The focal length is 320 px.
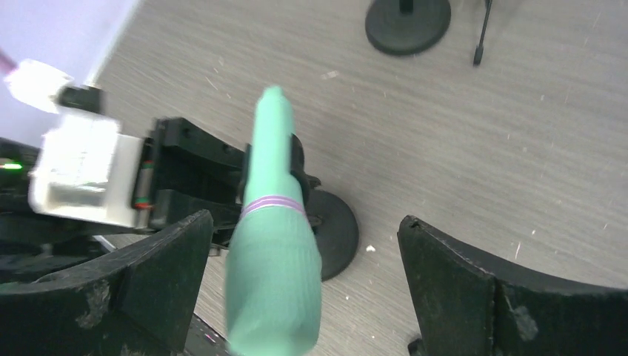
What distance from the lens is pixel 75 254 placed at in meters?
0.27

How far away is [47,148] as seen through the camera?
0.488 ft

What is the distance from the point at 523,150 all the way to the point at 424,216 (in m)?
0.13

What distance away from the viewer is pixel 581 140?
1.107 feet

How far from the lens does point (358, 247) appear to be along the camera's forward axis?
15.03 inches

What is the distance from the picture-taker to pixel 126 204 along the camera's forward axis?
190 mm

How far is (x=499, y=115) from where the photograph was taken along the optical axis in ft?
1.21

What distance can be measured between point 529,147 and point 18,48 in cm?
79.1

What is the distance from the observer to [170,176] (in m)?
0.20

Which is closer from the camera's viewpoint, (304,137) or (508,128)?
(508,128)

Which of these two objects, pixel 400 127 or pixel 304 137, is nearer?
pixel 400 127

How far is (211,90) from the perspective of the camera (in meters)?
0.50

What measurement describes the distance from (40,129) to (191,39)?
36.4 cm

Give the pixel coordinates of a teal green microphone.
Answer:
(272, 253)

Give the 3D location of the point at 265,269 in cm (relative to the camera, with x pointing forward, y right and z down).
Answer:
(13.9, -1.9, 3.8)

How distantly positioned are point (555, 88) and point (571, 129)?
0.165ft

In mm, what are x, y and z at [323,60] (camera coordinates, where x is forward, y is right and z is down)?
(454, 19, -172)

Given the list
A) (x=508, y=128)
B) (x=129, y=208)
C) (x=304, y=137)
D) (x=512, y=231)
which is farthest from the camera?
(x=304, y=137)
